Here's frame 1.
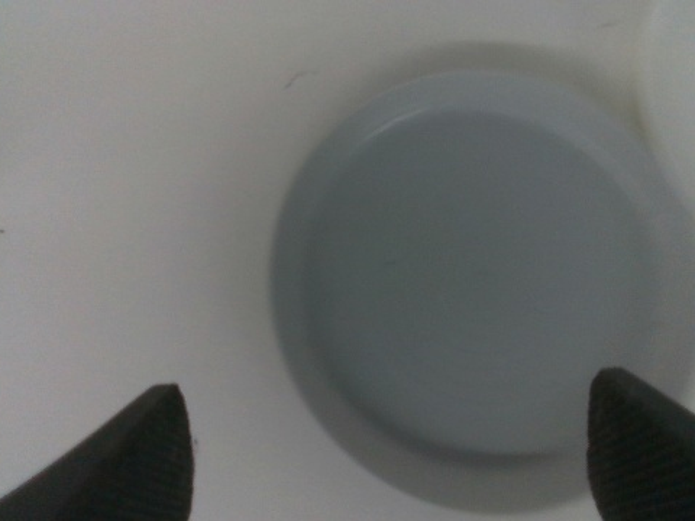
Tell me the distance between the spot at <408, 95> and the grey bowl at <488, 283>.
9.2 centimeters.
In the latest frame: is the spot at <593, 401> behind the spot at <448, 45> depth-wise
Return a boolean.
False
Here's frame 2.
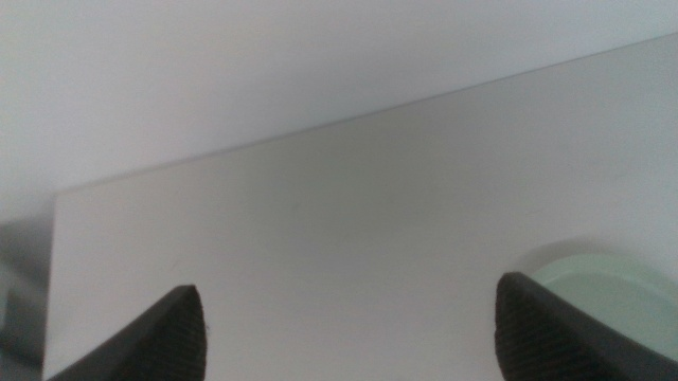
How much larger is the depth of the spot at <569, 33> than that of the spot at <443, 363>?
17.5 centimeters.
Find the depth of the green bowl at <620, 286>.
50.3 centimeters.
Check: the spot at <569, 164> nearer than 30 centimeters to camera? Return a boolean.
False
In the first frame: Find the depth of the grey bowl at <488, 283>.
29.1 centimeters.
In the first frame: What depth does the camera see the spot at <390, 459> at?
27.5 centimeters.
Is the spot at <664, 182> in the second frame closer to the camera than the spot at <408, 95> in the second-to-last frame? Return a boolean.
False
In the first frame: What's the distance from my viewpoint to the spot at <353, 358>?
28.0 centimeters.
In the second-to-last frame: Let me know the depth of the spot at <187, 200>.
29.2 centimeters.
